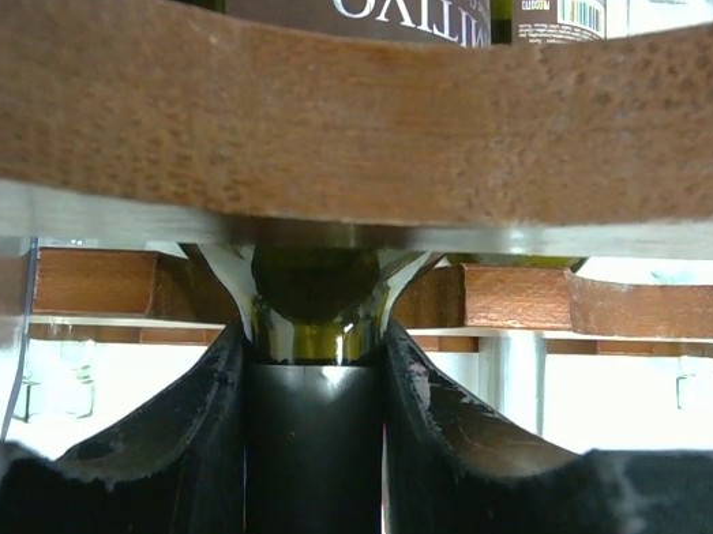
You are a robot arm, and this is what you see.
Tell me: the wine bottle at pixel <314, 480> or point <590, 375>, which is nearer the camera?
the wine bottle at pixel <314, 480>
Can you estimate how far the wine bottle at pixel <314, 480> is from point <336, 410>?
1.3cm
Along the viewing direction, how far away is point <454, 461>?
6.5cm
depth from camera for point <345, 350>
11.4cm
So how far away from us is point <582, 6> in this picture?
23.9cm
